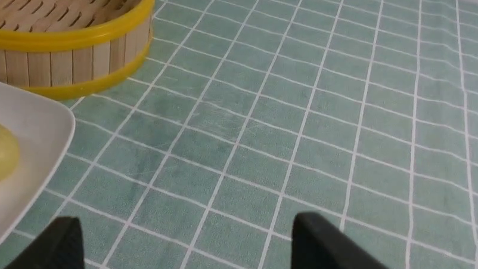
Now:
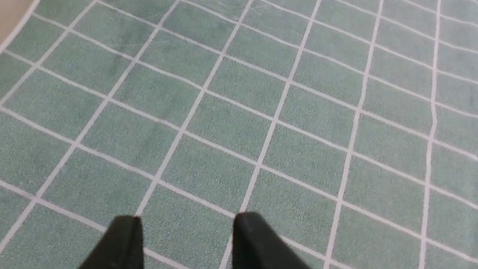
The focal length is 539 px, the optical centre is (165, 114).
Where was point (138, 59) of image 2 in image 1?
[152, 185]
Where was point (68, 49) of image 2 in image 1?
[93, 181]
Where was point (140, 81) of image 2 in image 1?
[154, 205]
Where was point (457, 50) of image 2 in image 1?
[432, 152]
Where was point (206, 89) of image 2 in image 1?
[210, 208]
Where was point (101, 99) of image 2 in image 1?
[122, 224]
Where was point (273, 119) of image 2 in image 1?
[269, 231]
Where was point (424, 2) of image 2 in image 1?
[401, 109]
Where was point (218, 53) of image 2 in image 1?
[219, 173]
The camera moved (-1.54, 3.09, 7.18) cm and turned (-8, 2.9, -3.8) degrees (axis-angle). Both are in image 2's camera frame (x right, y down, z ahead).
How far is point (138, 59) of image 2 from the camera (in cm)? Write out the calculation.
Same point in image 1: (152, 185)
Lens distortion: small
With the camera's turn undone = (152, 185) rotated by (8, -2.9, 3.8) degrees = (123, 108)
Parallax in y = 108 − 59 = 49 px
Pixels from centre = 108 − 114 = -6 px
Depth = (focal length × move down − pixels from centre × move ahead) ÷ parallax = (539 × 3.09 − (-6) × 7.18) ÷ 49 = (1665.51 − (-43.08)) ÷ 49 = 1708.59 ÷ 49 = 34.9 cm
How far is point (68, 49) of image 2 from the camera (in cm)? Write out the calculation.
Same point in image 1: (93, 181)
Lens distortion: small
With the camera's turn undone = (93, 181) rotated by (8, -2.9, 3.8) degrees = (64, 100)
Parallax in y = 100 − 49 = 51 px
Pixels from centre = 100 − 114 = -14 px
Depth = (focal length × move down − pixels from centre × move ahead) ÷ parallax = (539 × 3.09 − (-14) × 7.18) ÷ 51 = (1665.51 − (-100.52)) ÷ 51 = 1766.03 ÷ 51 = 34.6 cm
